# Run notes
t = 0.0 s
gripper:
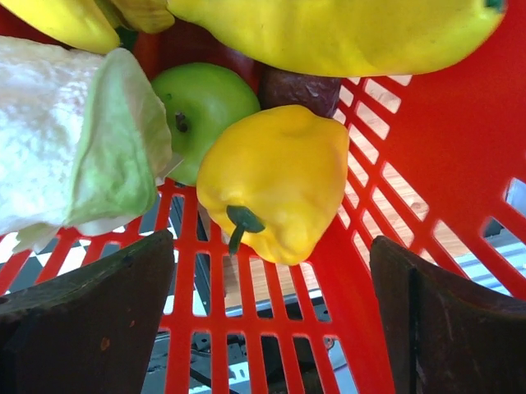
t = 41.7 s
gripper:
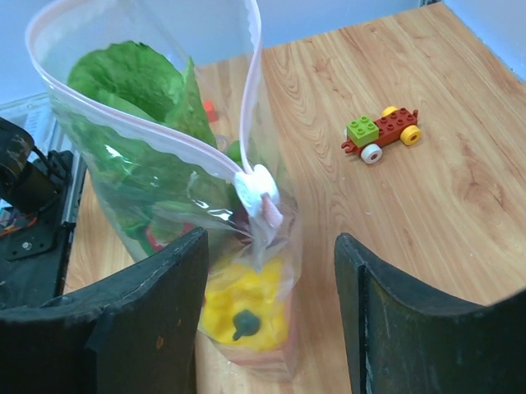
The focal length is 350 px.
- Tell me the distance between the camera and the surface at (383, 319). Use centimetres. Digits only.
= 7.2
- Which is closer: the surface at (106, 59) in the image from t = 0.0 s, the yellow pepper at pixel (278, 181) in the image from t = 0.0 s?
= surface at (106, 59) in the image from t = 0.0 s
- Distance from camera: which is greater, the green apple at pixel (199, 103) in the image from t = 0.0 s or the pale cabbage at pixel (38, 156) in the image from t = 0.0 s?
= green apple
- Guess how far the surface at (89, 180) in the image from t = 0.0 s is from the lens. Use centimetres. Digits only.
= 12.7
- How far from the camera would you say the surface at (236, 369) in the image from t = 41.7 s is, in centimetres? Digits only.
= 37.4
